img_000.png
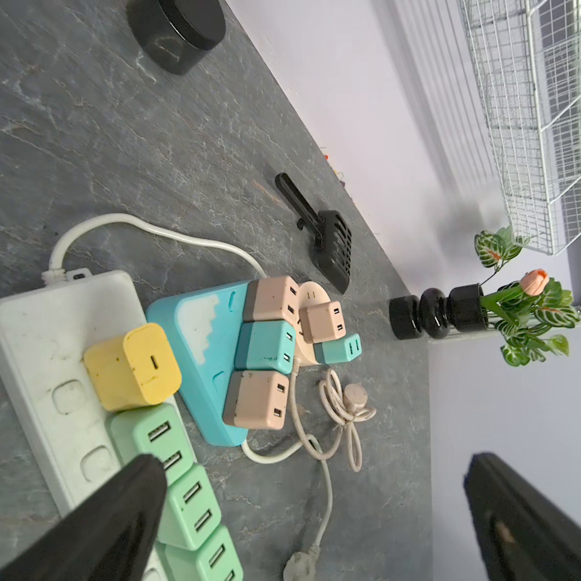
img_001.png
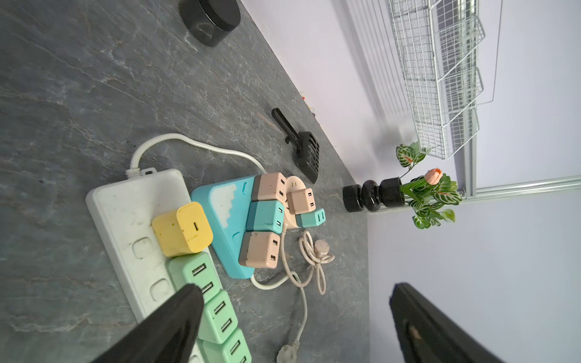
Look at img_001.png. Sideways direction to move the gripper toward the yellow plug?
Left.
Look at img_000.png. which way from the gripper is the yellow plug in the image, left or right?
Left.
